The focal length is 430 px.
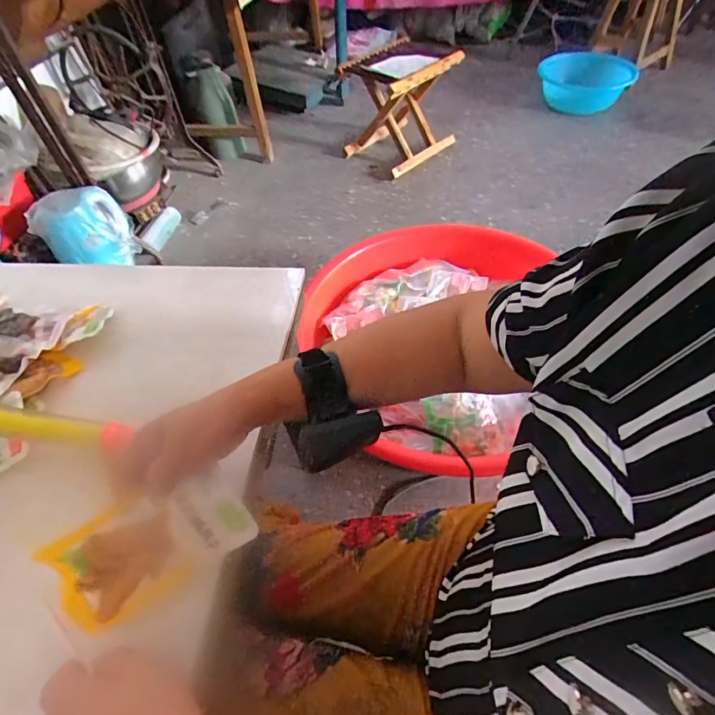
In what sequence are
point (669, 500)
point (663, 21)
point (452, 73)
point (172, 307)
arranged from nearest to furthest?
point (669, 500)
point (172, 307)
point (452, 73)
point (663, 21)

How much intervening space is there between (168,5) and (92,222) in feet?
3.137

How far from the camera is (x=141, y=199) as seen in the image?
4.338 ft

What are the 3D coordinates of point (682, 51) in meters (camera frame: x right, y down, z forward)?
(1.440, -1.356, 1.909)

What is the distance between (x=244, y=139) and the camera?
1600mm

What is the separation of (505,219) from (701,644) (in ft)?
4.226

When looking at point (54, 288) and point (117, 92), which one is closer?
point (54, 288)

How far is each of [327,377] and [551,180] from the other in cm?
136.4

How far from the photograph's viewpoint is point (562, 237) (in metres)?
1.257

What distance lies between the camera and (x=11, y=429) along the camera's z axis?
15.83 inches

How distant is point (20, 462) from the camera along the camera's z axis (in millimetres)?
401

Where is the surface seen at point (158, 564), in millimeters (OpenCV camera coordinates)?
(-151, 157, 326)

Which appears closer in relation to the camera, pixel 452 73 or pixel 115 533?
pixel 115 533

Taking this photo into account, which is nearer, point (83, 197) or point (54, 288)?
point (54, 288)

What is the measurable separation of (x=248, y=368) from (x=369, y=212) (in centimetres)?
103.7

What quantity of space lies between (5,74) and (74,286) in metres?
0.744

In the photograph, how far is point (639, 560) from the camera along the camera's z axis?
0.587 ft

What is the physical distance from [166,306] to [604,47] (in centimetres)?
235.8

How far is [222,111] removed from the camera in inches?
61.87

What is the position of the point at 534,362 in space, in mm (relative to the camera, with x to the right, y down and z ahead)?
(119, 3, 290)

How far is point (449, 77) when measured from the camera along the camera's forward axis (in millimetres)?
1531

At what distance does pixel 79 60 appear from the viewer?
130.5cm

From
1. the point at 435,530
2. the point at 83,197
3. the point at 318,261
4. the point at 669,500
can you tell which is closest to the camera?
the point at 669,500
